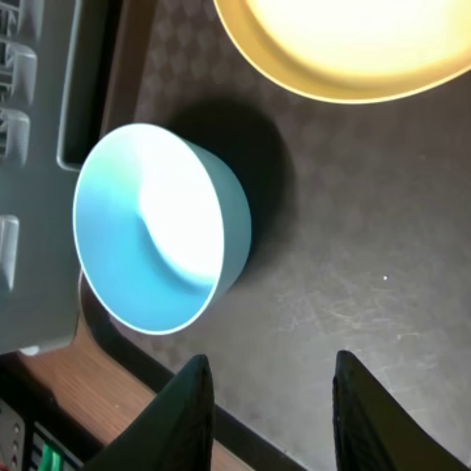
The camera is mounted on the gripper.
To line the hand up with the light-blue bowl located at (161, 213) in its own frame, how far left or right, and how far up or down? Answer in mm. 72 left / 37 down
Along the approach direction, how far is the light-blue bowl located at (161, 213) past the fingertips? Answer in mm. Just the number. 198
